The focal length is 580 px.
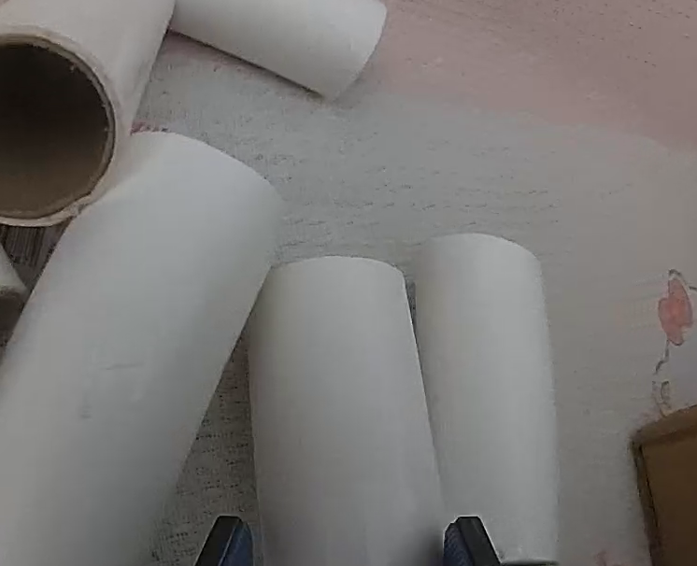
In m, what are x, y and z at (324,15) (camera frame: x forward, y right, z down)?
(0.179, -0.008, -0.091)

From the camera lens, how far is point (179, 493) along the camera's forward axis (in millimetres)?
132

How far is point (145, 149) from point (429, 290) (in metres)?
0.094

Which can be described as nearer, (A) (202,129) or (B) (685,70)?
(A) (202,129)

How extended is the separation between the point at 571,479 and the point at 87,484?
181 millimetres

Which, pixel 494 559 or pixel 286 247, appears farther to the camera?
pixel 286 247

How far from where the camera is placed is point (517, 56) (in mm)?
301

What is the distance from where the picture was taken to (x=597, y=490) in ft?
0.679

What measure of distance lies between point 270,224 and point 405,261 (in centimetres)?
8.4

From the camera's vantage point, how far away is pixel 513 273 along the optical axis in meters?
0.170

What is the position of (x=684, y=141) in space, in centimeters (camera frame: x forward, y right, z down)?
(40.2, 27.0, -12.7)

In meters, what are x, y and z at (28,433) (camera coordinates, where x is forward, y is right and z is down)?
(0.084, -0.055, 0.023)

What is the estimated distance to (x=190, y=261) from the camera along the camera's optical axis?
10.7cm

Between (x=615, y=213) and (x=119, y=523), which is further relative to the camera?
(x=615, y=213)

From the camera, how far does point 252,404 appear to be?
13.7 cm

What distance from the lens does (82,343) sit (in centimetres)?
9.3

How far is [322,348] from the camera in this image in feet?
0.425

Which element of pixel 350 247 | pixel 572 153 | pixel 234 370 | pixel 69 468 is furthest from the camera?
pixel 572 153

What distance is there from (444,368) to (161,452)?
85 millimetres

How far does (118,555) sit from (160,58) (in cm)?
15.8

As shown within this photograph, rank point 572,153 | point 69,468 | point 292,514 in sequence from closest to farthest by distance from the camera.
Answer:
1. point 69,468
2. point 292,514
3. point 572,153

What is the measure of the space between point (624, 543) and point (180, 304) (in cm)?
20.7

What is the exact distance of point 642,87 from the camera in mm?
365
